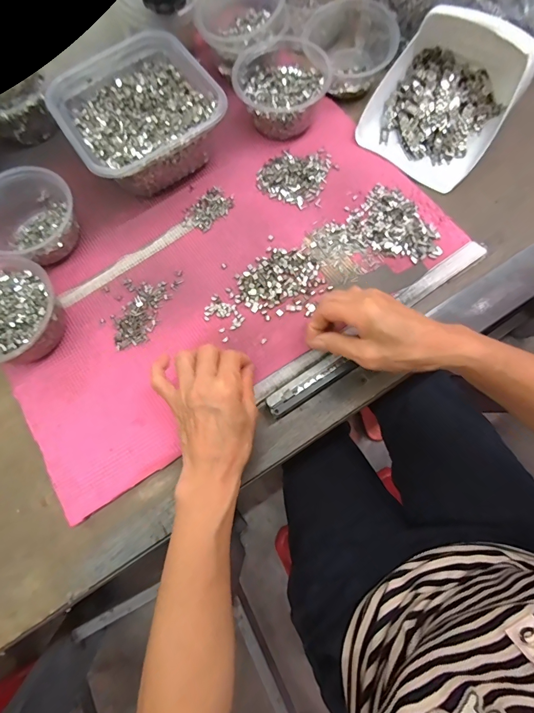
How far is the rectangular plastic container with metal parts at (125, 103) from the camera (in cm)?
45.5
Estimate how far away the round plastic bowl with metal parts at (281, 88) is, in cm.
46.7
